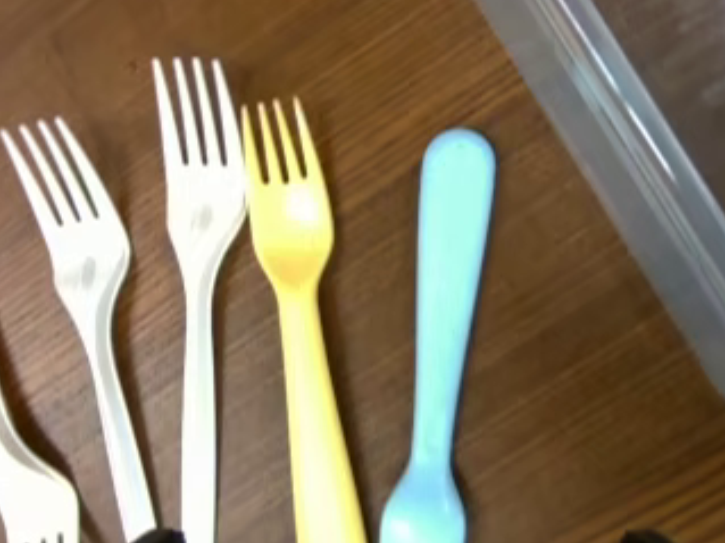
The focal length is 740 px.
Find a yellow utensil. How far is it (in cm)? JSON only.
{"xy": [289, 212], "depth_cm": 22.8}
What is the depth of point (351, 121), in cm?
23.0
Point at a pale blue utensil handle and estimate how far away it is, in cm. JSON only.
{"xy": [457, 180], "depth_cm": 21.9}
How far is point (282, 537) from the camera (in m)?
0.23
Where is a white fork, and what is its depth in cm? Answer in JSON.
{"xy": [82, 230], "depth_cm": 23.5}
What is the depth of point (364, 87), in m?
0.23
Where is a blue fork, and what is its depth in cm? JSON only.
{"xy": [421, 530], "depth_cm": 21.9}
